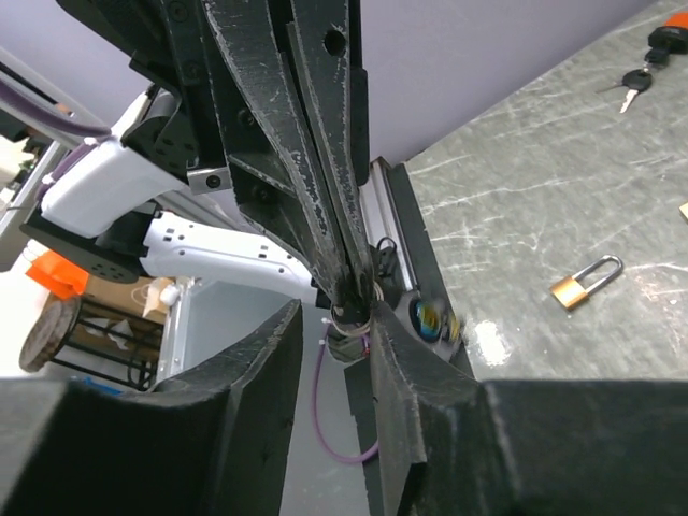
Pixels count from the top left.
The point at (237, 290) appears at a camera distance of 33 in.
The z-distance from the camera to the point at (125, 301) is 86 in.
Between the point at (69, 500) and the point at (417, 291), the one closer to the camera is the point at (69, 500).
Of the point at (211, 370) and the point at (115, 325), the shallower in depth is the point at (211, 370).
The vector from the point at (69, 500) to the point at (211, 370) has a length of 2 in.
The depth of the point at (415, 251) is 24 in.
